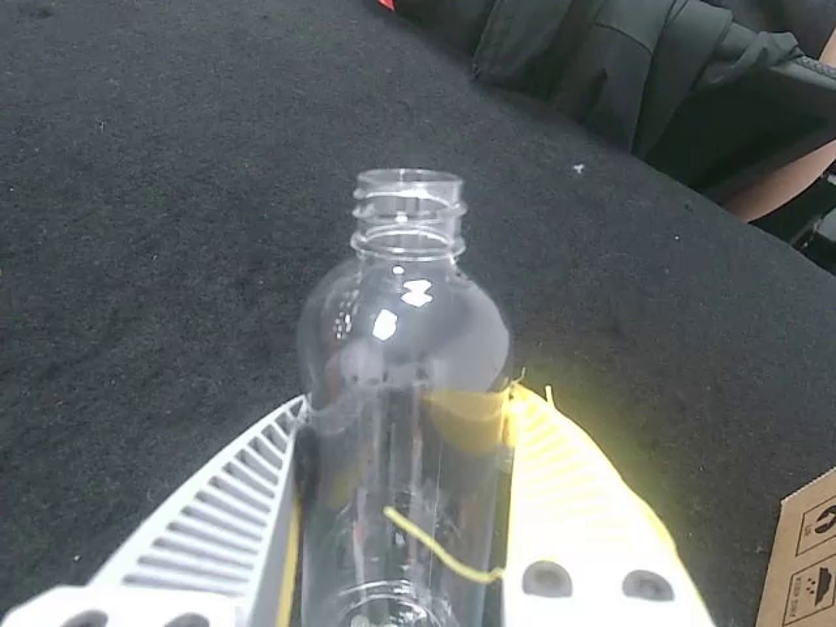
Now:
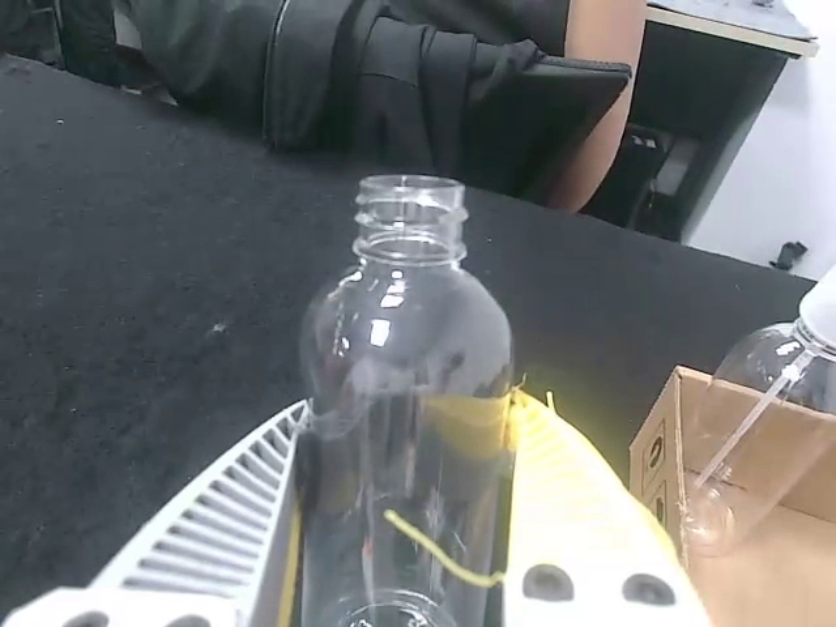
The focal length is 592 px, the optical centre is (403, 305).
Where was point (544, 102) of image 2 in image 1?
[779, 106]
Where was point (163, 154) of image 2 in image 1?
[373, 56]
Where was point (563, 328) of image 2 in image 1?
[739, 355]
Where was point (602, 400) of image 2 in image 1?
[764, 444]
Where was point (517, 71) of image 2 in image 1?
[767, 64]
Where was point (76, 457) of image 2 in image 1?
[255, 328]
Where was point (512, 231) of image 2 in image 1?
[705, 235]
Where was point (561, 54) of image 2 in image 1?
[818, 58]
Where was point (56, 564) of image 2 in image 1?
[223, 421]
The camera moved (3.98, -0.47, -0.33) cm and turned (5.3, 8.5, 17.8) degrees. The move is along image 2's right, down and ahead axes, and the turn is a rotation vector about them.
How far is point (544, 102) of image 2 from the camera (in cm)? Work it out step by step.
Match in image 1: (779, 106)
Lens distortion: small
With the camera's turn undone = (779, 106) rotated by (-5.3, -8.5, -17.8) degrees = (596, 95)
Parallax in x = 596 - 544 = 52 px
Pixels from centre = 596 - 403 = 193 px
Depth = (focal length * move right - pixels from centre * move ahead) / parallax = (592 * 3.98 - 193 * (-0.33)) / 52 = (2356.16 - (-63.69)) / 52 = 2419.85 / 52 = 46.5 cm
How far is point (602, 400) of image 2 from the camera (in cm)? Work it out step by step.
Match in image 1: (764, 444)
Lens distortion: small
With the camera's turn undone = (764, 444) rotated by (-5.3, -8.5, -17.8) degrees = (690, 391)
Parallax in x = 690 - 602 = 88 px
Pixels from centre = 690 - 403 = 287 px
Depth = (focal length * move right - pixels from centre * move ahead) / parallax = (592 * 3.98 - 287 * (-0.33)) / 88 = (2356.16 - (-94.71)) / 88 = 2450.87 / 88 = 27.9 cm
